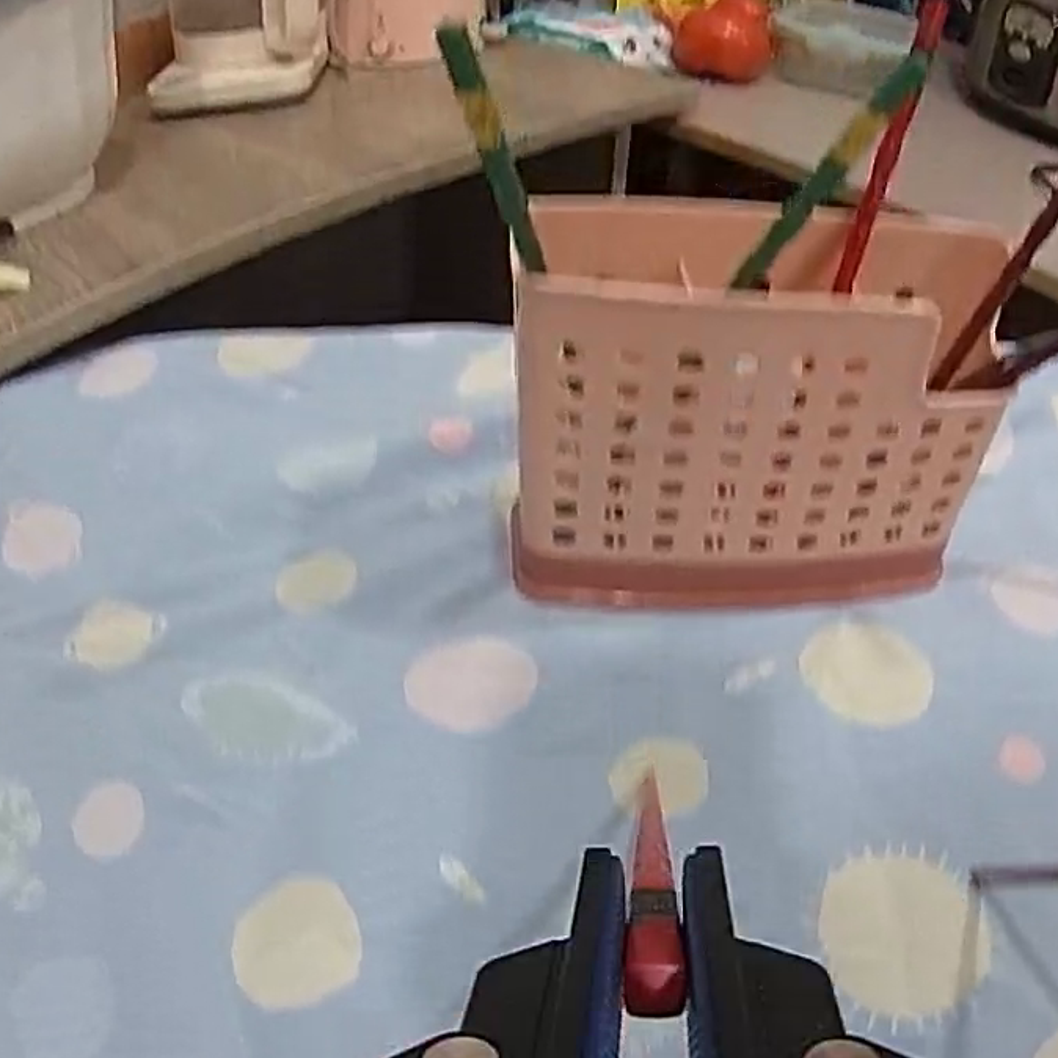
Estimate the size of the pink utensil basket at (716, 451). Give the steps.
Actual span ≈ 15.9 cm
Edges: (757, 605), (763, 204)
Span in pixels = √((763 − 757)² + (605 − 204)²) = 401 px
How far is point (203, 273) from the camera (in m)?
0.495
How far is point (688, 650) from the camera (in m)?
0.377
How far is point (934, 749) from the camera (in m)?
0.353
